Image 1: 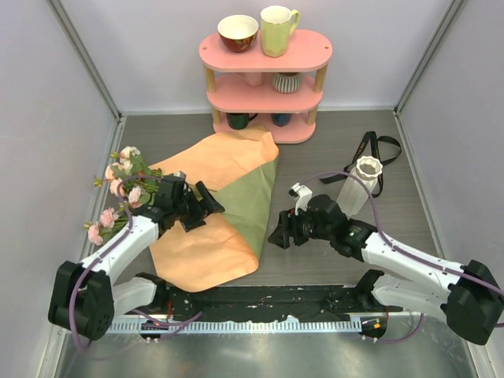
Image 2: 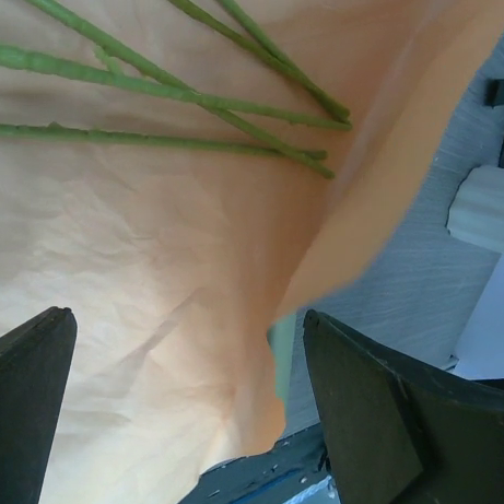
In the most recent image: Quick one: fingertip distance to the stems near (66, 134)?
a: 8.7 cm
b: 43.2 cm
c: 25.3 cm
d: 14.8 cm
a
